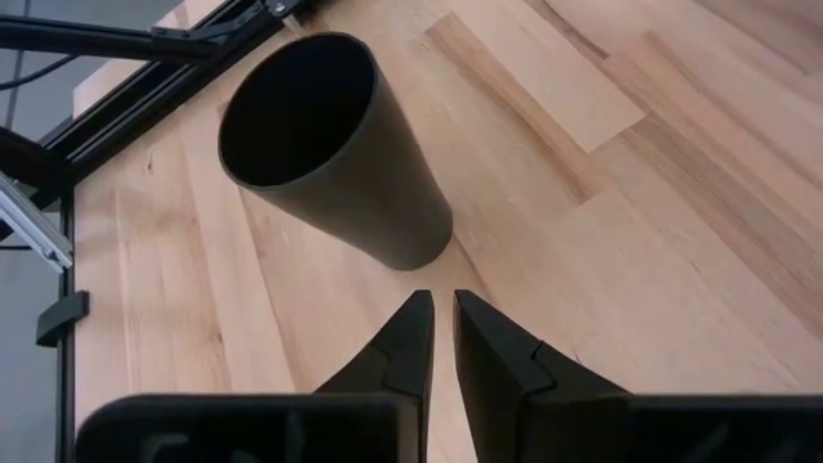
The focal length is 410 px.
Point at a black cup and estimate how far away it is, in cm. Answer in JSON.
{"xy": [318, 143], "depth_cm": 21.7}
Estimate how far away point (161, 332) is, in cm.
32.9
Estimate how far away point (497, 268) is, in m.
0.248
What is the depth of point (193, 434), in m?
0.034
